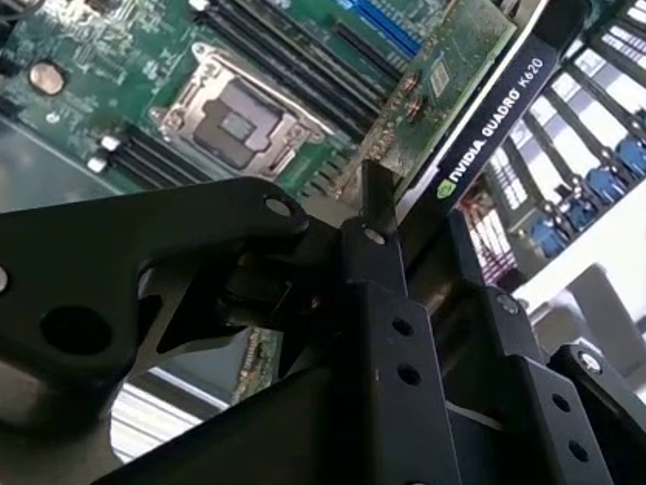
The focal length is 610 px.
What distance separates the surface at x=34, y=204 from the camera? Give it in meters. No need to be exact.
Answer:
0.39 meters
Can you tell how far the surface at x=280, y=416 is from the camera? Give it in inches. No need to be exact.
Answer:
3 inches
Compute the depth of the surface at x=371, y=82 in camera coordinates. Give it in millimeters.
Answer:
399 millimeters
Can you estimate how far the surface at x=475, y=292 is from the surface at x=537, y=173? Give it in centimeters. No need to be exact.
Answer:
25 centimeters
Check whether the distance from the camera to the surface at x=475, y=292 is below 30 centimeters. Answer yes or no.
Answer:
Yes
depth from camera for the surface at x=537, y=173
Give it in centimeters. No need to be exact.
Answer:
34 centimeters
